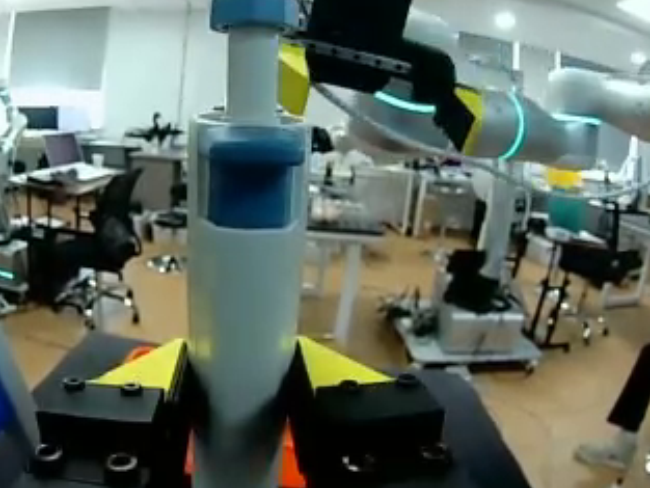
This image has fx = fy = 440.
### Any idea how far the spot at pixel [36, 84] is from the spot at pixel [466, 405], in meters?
6.00 m.

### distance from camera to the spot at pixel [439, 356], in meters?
2.21 m.

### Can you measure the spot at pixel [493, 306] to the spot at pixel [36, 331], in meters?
2.41 m.

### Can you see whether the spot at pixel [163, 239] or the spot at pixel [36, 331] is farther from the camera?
The spot at pixel [163, 239].

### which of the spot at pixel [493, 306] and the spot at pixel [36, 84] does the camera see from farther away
The spot at pixel [36, 84].

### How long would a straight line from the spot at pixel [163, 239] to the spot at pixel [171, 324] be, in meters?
1.55 m.

